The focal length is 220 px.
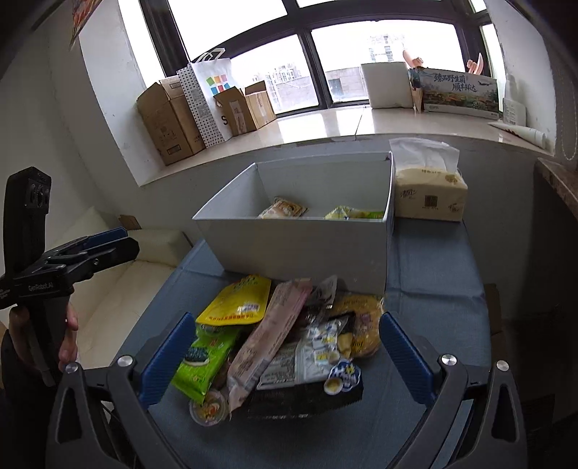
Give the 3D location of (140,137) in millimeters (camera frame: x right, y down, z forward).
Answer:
(-673, -523, 778)

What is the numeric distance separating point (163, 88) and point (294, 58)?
589 mm

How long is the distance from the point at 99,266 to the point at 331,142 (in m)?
0.476

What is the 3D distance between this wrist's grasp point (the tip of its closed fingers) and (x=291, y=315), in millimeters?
103

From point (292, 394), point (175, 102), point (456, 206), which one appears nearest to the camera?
point (292, 394)

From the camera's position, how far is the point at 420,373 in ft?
0.198

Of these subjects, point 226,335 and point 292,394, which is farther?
point 226,335

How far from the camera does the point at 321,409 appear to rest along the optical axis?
5.94 inches

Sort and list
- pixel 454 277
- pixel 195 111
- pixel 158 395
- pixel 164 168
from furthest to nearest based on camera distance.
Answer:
pixel 164 168
pixel 195 111
pixel 454 277
pixel 158 395

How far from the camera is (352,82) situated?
0.742 m

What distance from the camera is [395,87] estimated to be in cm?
53.8

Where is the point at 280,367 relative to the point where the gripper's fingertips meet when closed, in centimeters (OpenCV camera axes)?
(-0.5, 7.6, 6.3)

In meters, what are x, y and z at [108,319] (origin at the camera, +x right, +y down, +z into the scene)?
(-0.874, 0.346, 0.801)

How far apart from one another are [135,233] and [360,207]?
1205 millimetres

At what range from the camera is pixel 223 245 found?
345 millimetres

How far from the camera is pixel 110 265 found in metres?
0.131

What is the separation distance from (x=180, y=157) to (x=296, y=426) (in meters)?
1.037

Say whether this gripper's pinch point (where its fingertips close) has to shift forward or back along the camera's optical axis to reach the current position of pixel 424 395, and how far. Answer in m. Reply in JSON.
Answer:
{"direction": "back", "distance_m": 0.075}

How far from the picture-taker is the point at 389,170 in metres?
0.338

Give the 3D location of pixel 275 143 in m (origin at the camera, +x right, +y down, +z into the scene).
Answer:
(-0.024, -0.270, 0.517)

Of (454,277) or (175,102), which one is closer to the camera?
(454,277)

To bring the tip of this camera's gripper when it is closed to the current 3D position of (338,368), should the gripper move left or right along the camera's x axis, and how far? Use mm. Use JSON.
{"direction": "right", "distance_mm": 45}

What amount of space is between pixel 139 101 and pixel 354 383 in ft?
3.937

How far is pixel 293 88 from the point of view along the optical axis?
852 mm

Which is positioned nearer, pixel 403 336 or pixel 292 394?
pixel 403 336

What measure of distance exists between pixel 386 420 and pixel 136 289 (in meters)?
1.132

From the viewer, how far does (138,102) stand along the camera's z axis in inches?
27.03
